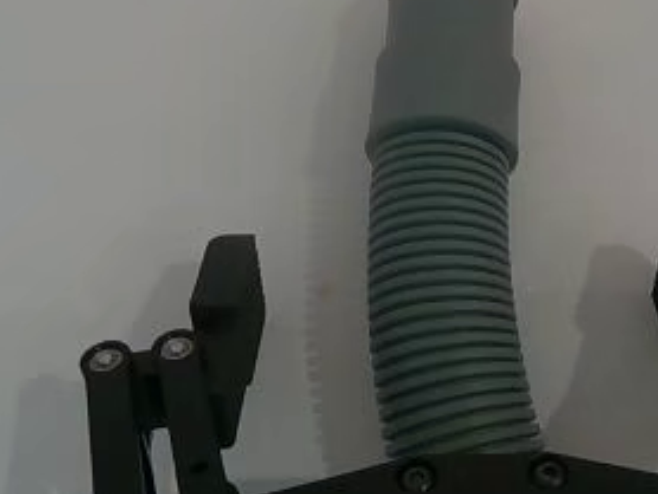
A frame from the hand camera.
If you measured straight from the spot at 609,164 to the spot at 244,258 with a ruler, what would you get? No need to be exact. 3 inches
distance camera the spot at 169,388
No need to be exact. 6 inches
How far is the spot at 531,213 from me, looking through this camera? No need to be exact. 7 inches
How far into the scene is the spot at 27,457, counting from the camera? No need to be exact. 7 inches
